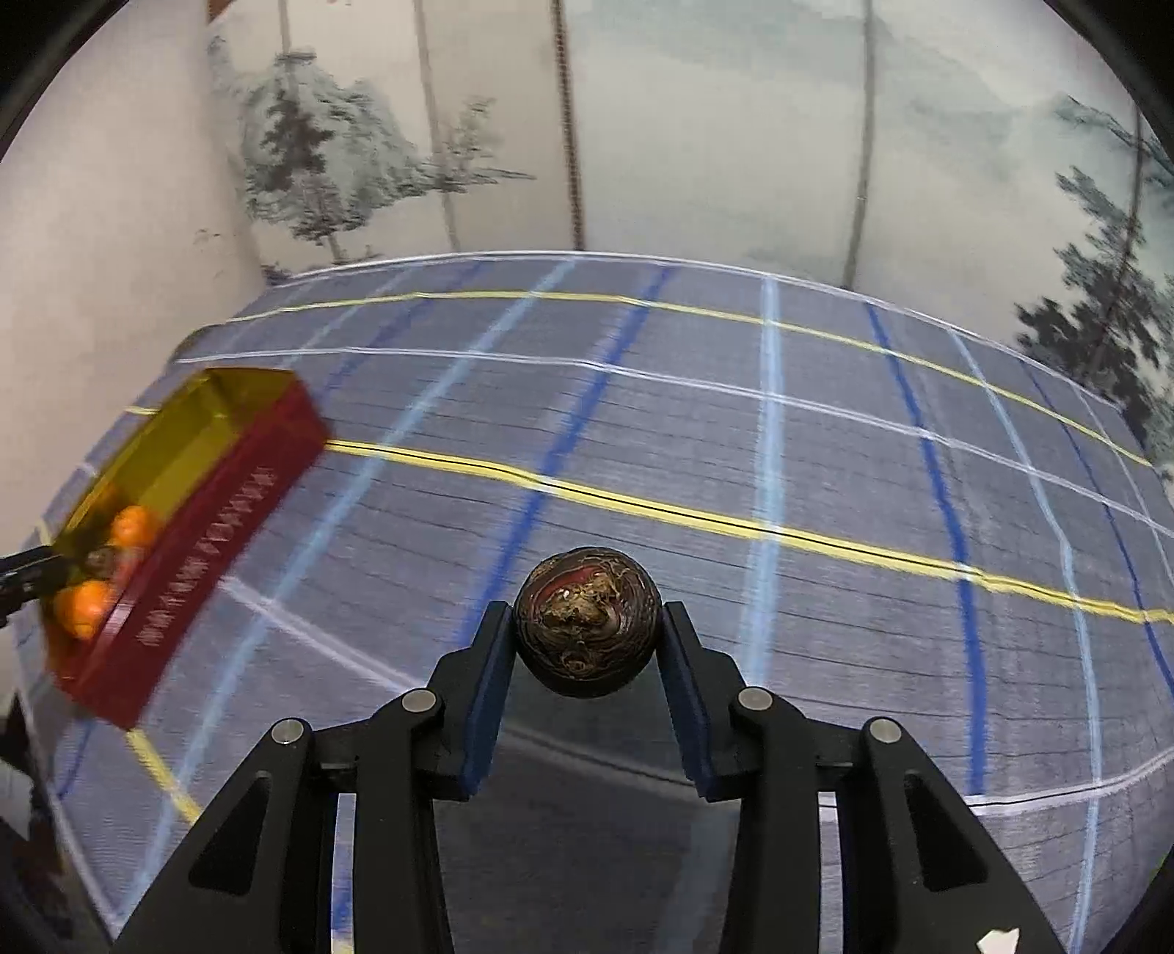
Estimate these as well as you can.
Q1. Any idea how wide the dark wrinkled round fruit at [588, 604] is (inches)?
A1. I'd put it at 1.4 inches.

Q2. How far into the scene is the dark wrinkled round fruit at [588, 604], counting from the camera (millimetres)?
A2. It's 104 millimetres away.

